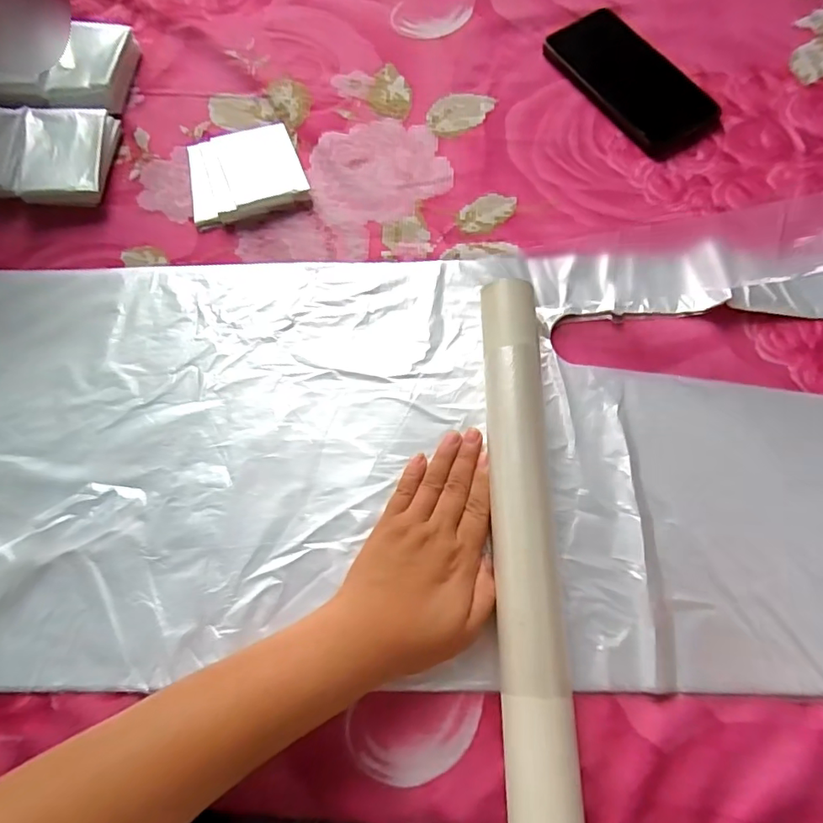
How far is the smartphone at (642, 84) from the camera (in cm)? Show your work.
Edge pixels: (571, 22), (698, 143)
Real size parallel to the image plane ≈ 15.6 cm
Size in pixels = √((698 − 571)² + (143 − 22)²) = 175 px
Focal length ≈ 520 px
Depth = focal length × real size / size in pixels = 520 × 15.6 / 175 = 46.4 cm
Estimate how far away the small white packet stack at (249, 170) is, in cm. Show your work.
Edge pixels: (191, 194), (301, 163)
Real size parallel to the image plane ≈ 9.8 cm
Size in pixels = √((301 − 191)² + (194 − 163)²) = 114 px
Depth = focal length × real size / size in pixels = 520 × 9.8 / 114 = 44.7 cm
